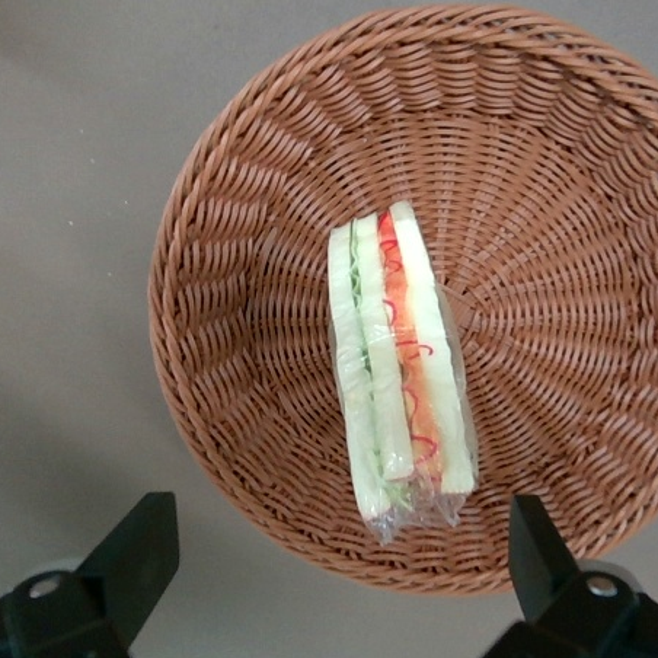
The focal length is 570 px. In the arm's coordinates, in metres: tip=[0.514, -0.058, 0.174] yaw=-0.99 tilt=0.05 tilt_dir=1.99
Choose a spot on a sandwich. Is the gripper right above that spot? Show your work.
Sandwich: pixel (399, 366)
Going straight down, the gripper lands at: (367, 422)
Gap right in the picture ≈ 0.013 m
Gap up in the picture ≈ 0.022 m
Picture right, in the arm's axes = (cos(yaw), sin(yaw)) = (cos(-0.99), sin(-0.99)) = (0.549, -0.836)
Picture up, in the arm's axes = (-sin(yaw), cos(yaw)) = (0.836, 0.549)
Move = gap right · picture right + gap up · picture up = 0.013 · (0.549, -0.836) + 0.022 · (0.836, 0.549) = (0.026, 0.001) m
Target = tip + move = (0.514, -0.058) + (0.026, 0.001) = (0.540, -0.057) m
Distance to move = √(0.026² + 0.001²) = 0.026 m
Lined up (within 0.02 m)? 0.026 ≥ 0.02, so no
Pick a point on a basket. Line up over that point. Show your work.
Basket: pixel (604, 256)
Going straight down, the gripper lands at: (367, 422)
Gap right in the picture ≈ 0.123 m
Gap up in the picture ≈ 0.063 m
Picture right, in the arm's axes = (cos(yaw), sin(yaw)) = (cos(-0.99), sin(-0.99)) = (0.549, -0.836)
Picture up, in the arm's axes = (-sin(yaw), cos(yaw)) = (0.836, 0.549)
Move = gap right · picture right + gap up · picture up = 0.123 · (0.549, -0.836) + 0.063 · (0.836, 0.549) = (0.120, -0.068) m
Target = tip + move = (0.514, -0.058) + (0.120, -0.068) = (0.634, -0.126) m
Distance to move = √(0.120² + (-0.068)²) = 0.138 m
Lined up before the move (within 0.02 m)? 0.138 ≥ 0.02, so no
